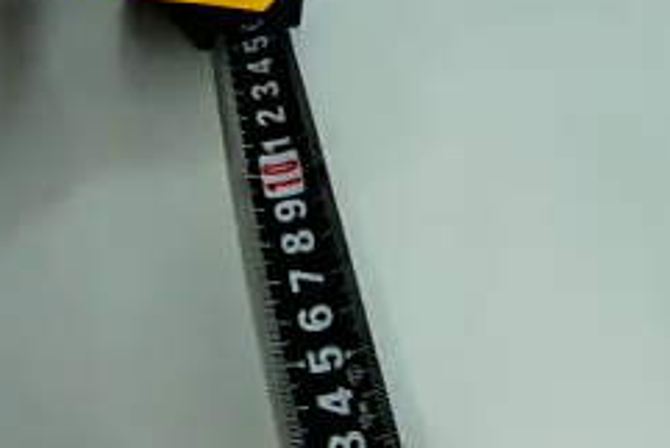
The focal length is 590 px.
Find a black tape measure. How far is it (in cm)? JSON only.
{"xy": [329, 390], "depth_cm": 11.9}
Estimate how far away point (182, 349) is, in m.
0.15
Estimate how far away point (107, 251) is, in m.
0.16
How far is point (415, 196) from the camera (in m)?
0.16
